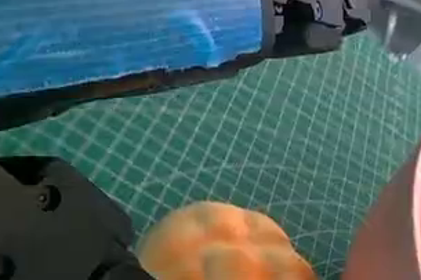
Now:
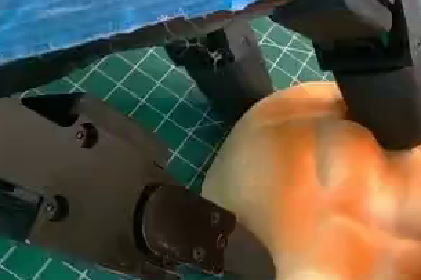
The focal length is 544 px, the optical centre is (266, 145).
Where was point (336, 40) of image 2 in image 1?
moved
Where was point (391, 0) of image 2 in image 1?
moved
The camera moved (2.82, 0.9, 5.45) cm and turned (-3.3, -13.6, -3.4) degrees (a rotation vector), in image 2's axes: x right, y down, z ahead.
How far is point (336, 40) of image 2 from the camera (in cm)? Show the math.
Match in image 1: it moved, so can't triangulate
Estimated depth ≈ 12.6 cm
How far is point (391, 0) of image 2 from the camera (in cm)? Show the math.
Match in image 1: it moved, so can't triangulate
Estimated depth ≈ 12.0 cm
